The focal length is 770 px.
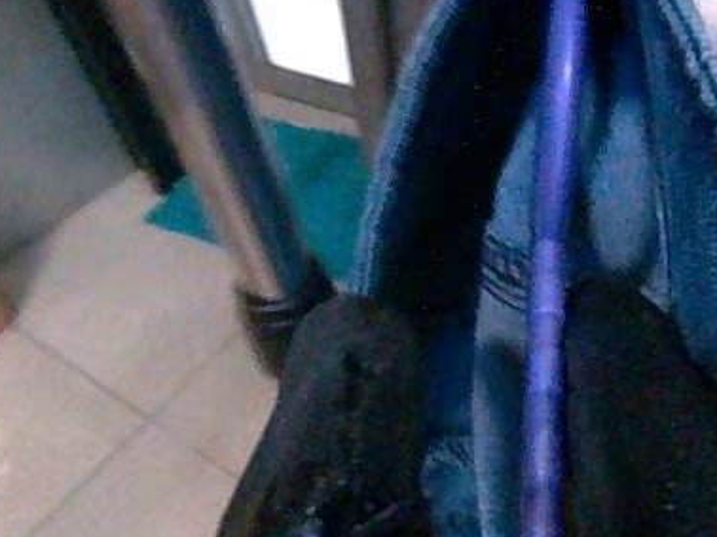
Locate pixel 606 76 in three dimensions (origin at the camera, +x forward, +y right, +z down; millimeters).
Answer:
(101, 33, -26)

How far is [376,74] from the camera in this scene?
3.522 ft

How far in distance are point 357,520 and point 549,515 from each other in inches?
1.18

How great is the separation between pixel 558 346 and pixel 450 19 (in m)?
0.049

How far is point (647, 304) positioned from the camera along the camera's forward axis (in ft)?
0.283

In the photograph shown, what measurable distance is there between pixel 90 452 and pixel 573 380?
3.689ft

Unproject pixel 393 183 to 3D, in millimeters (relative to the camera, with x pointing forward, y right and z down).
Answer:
(116, 5, -13)

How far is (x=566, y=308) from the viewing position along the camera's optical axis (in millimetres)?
89

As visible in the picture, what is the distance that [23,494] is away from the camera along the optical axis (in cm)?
108.9

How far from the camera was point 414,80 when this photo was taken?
0.363ft

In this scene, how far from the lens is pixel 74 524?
3.397 ft

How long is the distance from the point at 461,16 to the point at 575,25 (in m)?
0.020

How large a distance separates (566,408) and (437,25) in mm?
57

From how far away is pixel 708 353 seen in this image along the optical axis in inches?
3.30

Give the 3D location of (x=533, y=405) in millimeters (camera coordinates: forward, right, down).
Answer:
(87, 20, 16)

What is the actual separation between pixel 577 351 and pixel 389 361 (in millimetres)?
21

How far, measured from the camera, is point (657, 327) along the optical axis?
8.0 centimetres

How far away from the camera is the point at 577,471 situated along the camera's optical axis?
0.072 meters
